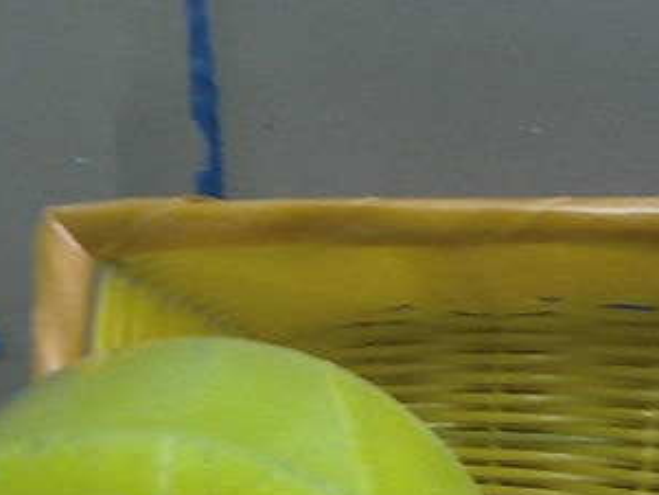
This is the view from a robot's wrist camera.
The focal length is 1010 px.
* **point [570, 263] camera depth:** 0.24 meters
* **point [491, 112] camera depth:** 0.30 meters
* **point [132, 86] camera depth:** 0.33 meters
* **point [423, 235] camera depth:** 0.24 meters
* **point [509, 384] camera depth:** 0.29 meters
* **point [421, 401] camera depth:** 0.30 meters
